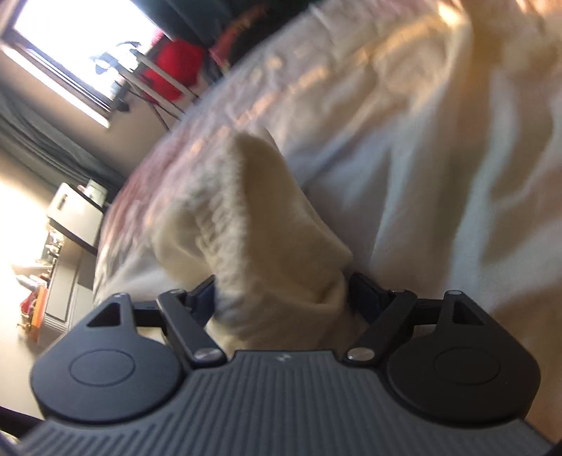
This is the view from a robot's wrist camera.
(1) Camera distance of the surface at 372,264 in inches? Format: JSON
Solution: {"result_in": 5.8}
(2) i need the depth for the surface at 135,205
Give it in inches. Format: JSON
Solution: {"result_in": 21.5}
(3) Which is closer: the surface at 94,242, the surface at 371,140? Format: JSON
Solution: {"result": "surface at 371,140"}
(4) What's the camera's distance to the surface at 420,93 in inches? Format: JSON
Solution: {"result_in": 7.4}
